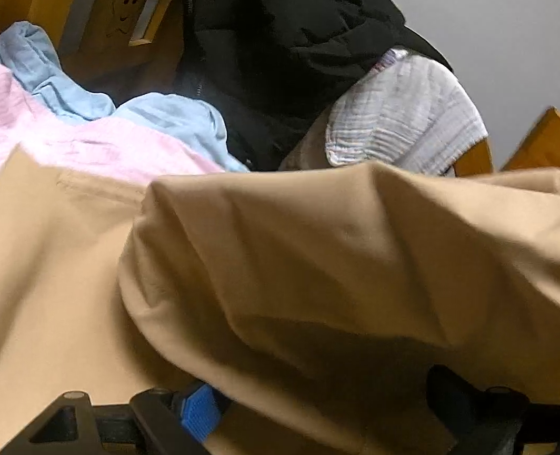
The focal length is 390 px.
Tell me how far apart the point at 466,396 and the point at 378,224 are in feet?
0.17

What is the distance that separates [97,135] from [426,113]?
0.63 metres

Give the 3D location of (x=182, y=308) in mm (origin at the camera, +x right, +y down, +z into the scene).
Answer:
(-31, 24, 117)

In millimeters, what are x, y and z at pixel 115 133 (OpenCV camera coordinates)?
(-117, -68, 253)

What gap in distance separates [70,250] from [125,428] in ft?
0.32

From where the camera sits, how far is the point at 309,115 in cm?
61.4

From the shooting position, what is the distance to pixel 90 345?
13.3 centimetres

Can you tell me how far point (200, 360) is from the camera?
4.42 inches

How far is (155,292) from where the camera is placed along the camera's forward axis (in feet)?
0.39

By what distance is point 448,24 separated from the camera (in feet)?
5.24

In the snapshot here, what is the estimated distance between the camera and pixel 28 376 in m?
0.11

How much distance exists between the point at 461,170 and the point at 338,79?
0.37 meters

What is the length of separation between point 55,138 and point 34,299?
14.9 cm

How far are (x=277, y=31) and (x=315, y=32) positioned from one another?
5.4cm

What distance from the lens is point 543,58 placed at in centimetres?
154.3

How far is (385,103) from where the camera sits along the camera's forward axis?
681 mm

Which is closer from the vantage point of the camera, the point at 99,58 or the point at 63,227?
the point at 63,227

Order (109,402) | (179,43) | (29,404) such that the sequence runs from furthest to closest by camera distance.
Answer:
(179,43) > (109,402) > (29,404)

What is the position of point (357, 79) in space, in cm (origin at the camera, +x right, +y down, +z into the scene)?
(11.7, -23.9, 58.6)

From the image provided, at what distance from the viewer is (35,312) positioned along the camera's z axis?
12.5cm

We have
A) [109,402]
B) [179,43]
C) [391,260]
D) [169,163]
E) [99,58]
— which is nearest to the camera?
[391,260]

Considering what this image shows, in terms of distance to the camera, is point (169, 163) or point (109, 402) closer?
point (109, 402)

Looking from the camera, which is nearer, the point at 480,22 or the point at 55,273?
the point at 55,273
